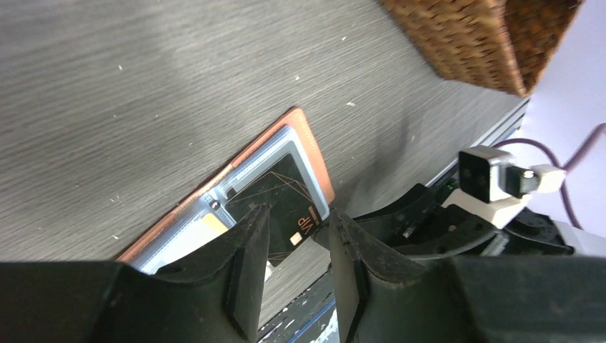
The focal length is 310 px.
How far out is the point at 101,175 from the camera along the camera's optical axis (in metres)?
0.141

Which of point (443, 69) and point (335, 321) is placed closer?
point (443, 69)

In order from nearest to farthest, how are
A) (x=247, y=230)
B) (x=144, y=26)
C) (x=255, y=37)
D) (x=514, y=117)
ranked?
(x=247, y=230), (x=144, y=26), (x=255, y=37), (x=514, y=117)

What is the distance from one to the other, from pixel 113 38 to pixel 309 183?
0.474 feet

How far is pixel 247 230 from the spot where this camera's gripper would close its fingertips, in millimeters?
45

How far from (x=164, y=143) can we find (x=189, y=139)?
1.3cm

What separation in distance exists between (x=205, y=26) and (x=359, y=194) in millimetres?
211

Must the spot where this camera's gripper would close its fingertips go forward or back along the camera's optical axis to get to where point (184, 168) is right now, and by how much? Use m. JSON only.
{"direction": "forward", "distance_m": 0.019}

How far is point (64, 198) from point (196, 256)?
0.092m

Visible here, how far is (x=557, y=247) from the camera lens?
0.326 metres

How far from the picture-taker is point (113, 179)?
0.479 feet

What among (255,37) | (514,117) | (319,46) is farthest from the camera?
(514,117)

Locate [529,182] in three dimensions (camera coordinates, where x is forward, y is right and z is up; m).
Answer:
(0.243, 0.180, -0.007)

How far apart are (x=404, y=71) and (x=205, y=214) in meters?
0.204

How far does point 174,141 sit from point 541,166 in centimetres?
27.7

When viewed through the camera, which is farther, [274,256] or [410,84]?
[410,84]

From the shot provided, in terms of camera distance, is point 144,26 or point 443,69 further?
point 443,69

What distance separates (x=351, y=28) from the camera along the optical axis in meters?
0.207

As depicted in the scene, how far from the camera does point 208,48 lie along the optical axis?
0.150 m

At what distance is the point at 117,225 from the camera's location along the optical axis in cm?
15.7

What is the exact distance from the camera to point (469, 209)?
26.9 cm

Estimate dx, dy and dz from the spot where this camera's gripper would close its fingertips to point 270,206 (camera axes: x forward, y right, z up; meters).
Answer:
(0.061, -0.020, -0.005)

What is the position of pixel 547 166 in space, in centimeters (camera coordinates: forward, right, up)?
(24.8, 19.8, 0.6)

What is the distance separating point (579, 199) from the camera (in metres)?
0.594

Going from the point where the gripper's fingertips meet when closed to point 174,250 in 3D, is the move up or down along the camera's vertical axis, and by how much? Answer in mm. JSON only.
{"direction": "down", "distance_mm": 25}

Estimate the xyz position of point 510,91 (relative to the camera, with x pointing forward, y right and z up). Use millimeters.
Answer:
(262, 178, 71)

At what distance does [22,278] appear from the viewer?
0.109 ft
